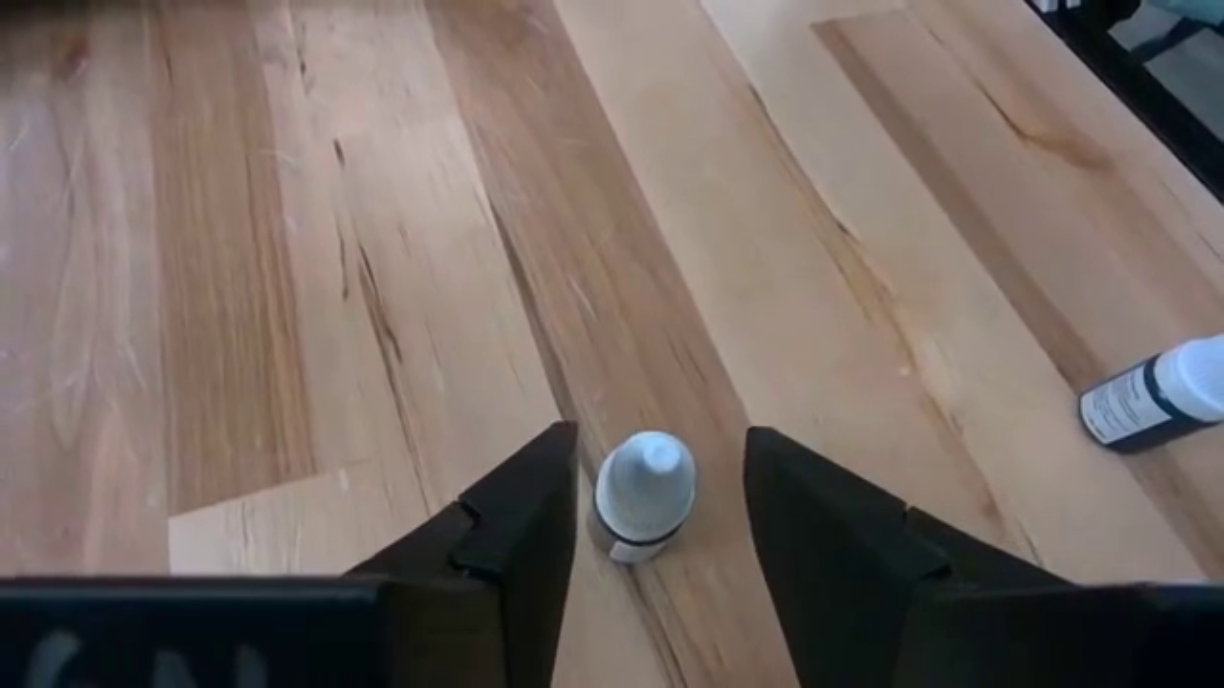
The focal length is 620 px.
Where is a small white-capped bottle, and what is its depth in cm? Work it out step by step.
Location: (1158, 402)
Edge pixels: (1146, 361), (1175, 438)
Span in the image = √((1175 − 1146)² + (438 − 361)²) = 82 px
True span ≈ 1.9 cm
Depth = focal length × true span / span in the image = 620 × 1.9 / 82 = 14.4 cm
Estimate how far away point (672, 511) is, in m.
0.105
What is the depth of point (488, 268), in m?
0.168
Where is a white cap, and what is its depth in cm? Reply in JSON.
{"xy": [647, 471], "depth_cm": 9.9}
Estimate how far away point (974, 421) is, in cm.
15.7
